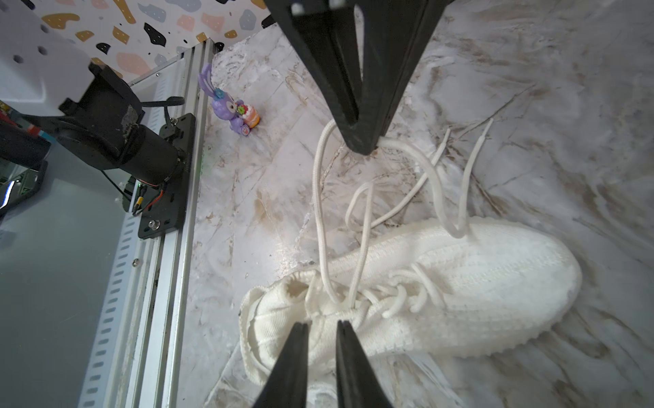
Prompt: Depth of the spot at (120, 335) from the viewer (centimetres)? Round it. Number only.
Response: 27

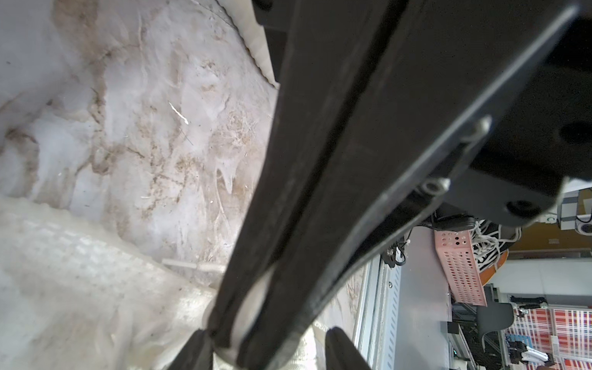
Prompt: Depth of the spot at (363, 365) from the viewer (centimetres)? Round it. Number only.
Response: 7

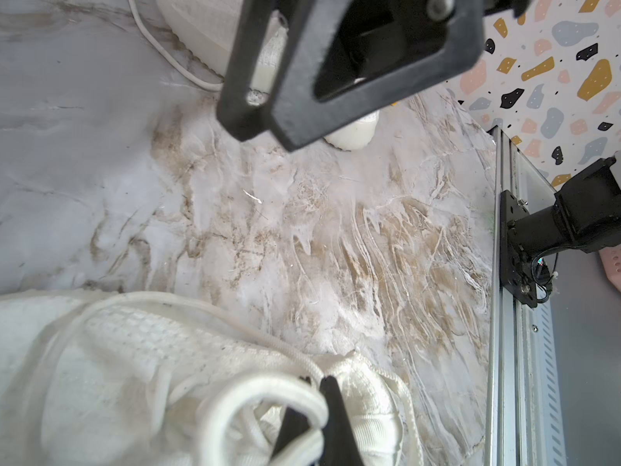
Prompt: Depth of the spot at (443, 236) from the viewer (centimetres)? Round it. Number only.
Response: 34

